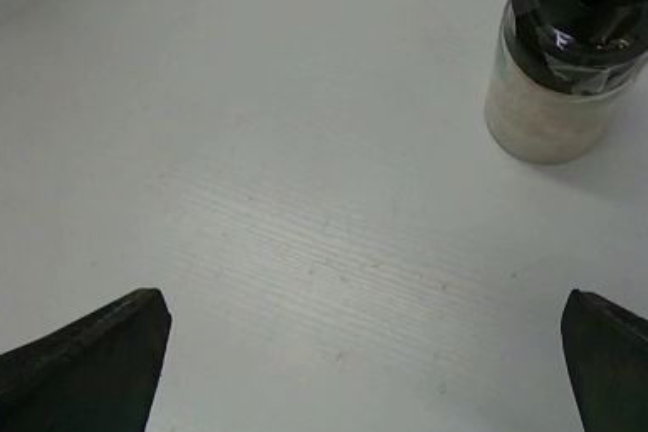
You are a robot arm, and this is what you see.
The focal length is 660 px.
Counting only the direction the gripper points, the pale black-capped shaker at <580, 46> is ahead of the jaw tips by 13 cm.
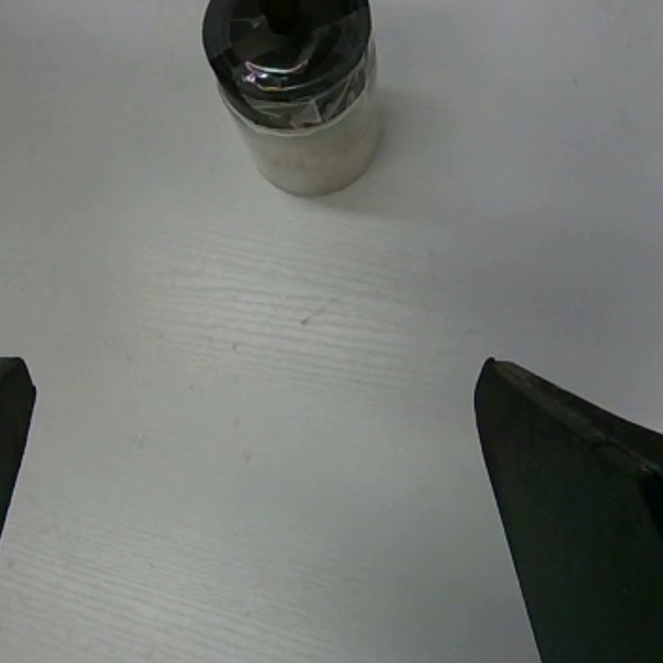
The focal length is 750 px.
Counting only the direction the gripper points, the black-capped shaker is ahead of the jaw tips by 14 cm.
